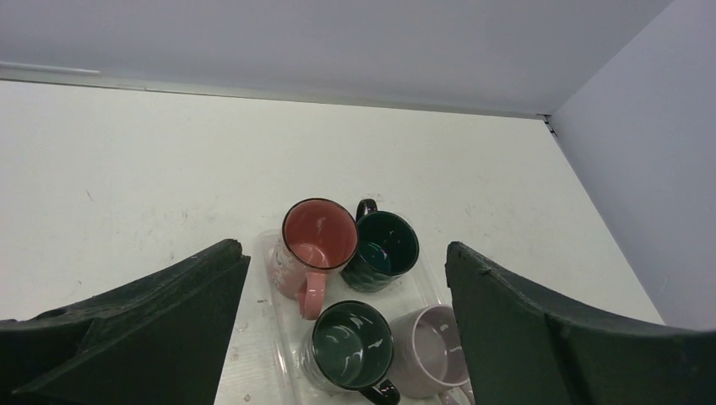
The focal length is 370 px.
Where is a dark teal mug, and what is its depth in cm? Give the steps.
Position in the image: (383, 259)
Opposite edges: (372, 291), (393, 213)
Span in the image = sqrt((393 - 372)^2 + (291 - 213)^2) = 81 px
True span ≈ 10.6 cm
Depth = focal length * true span / span in the image = 370 * 10.6 / 81 = 48.4 cm
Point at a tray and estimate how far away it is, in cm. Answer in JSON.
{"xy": [409, 294], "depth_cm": 53.1}
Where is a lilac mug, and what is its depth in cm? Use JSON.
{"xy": [428, 379], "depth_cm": 39.2}
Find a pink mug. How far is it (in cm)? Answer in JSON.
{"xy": [317, 245], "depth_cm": 48.4}
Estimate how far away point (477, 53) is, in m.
0.70
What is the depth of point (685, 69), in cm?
67.4
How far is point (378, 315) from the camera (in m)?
0.41
